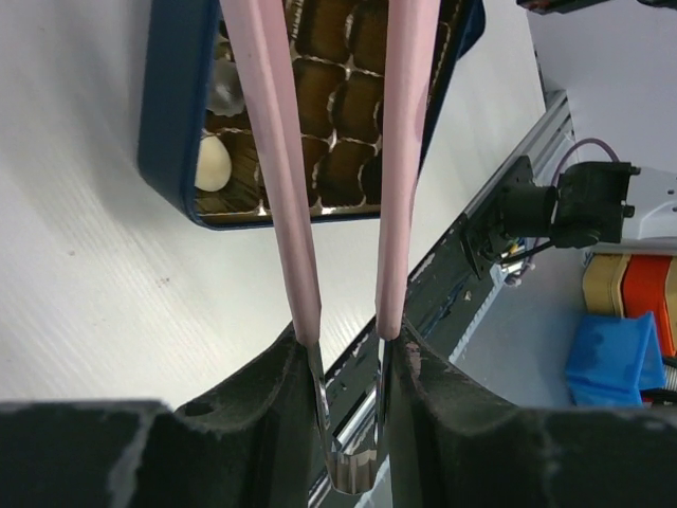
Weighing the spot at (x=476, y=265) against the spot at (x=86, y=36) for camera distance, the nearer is the spot at (x=86, y=36).
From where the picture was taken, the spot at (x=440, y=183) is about 0.483m away.
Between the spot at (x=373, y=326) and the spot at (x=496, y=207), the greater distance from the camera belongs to the spot at (x=496, y=207).
